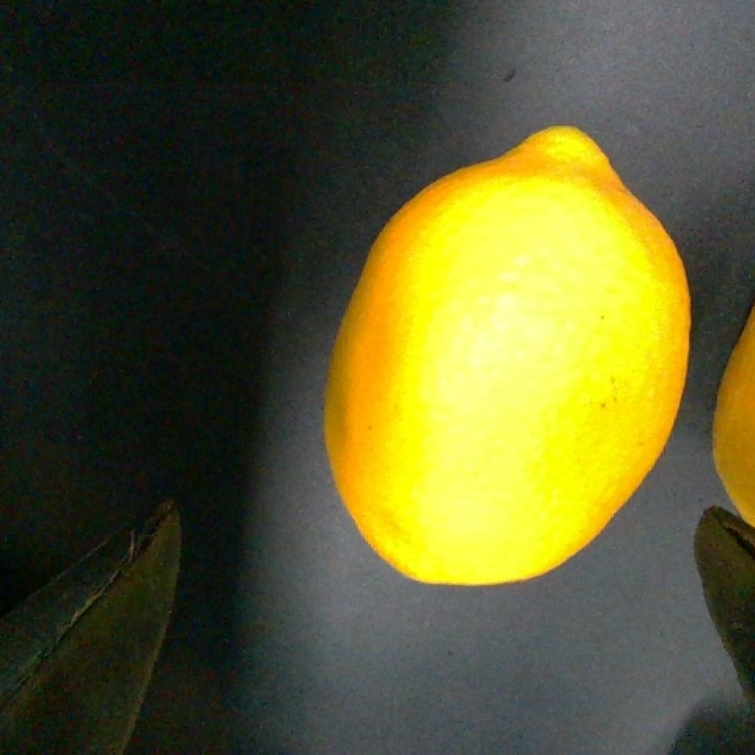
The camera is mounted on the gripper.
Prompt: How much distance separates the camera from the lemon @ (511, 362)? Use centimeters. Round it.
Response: The camera is 9 centimeters from the lemon @ (511, 362).

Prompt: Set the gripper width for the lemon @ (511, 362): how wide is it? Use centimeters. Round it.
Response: Around 7 centimeters, I'd say.

